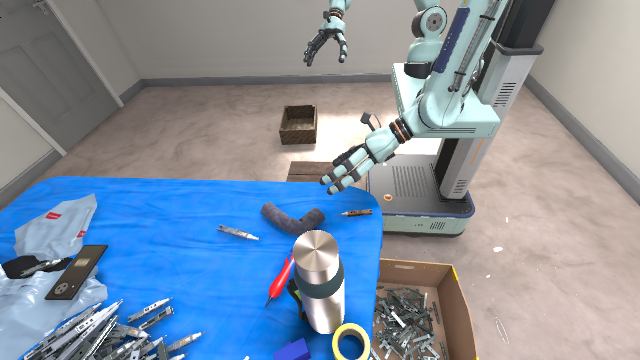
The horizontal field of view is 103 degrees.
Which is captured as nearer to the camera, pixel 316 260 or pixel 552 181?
pixel 316 260

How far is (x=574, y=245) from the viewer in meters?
1.429

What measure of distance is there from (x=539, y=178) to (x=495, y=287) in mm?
966

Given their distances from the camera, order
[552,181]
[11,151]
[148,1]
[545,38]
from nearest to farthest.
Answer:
[552,181], [11,151], [545,38], [148,1]

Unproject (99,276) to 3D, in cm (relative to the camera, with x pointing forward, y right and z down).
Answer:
(69.3, -59.6, 26.1)

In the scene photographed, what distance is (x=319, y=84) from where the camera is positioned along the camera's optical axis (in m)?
2.977

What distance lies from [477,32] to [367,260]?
0.545 m

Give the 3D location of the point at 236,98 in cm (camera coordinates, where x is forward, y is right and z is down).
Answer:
(288.0, -93.8, -91.5)

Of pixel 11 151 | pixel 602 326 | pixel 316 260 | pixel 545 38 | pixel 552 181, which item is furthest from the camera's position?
pixel 545 38

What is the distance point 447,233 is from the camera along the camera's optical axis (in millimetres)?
1431

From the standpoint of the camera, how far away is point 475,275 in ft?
4.439

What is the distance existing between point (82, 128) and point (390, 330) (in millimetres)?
3204

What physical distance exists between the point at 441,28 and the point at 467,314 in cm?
116.4

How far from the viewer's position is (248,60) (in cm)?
289.4

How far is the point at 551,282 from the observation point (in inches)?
51.30

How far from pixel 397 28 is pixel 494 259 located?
2232mm

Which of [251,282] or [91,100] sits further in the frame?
[91,100]

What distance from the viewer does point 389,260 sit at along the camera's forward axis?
1173mm

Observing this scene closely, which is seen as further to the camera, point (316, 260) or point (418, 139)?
point (418, 139)

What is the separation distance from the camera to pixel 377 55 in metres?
2.719

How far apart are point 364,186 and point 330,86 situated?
5.142ft

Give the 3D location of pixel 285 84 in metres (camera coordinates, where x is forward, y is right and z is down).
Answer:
(3.037, -0.408, -1.131)

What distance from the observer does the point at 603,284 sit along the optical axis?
128.0 centimetres
